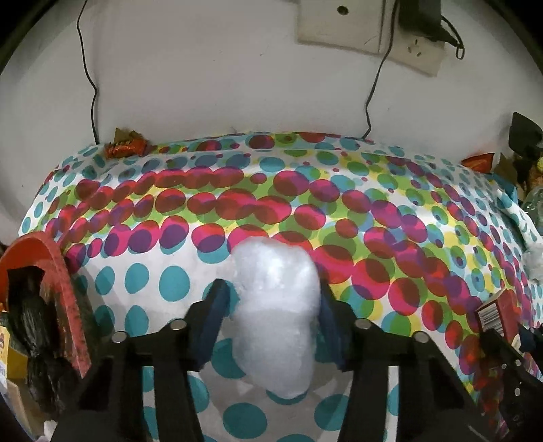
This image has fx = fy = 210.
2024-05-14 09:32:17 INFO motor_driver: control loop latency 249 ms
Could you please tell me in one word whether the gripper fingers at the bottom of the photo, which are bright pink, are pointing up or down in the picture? Black
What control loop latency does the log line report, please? The log line reports a control loop latency of 249 ms.
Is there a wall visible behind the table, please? Yes, a pale wall can be seen behind the table.
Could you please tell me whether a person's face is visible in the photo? No, there is no person's face visible in the photo.
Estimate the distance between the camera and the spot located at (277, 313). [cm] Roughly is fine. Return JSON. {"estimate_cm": 9}
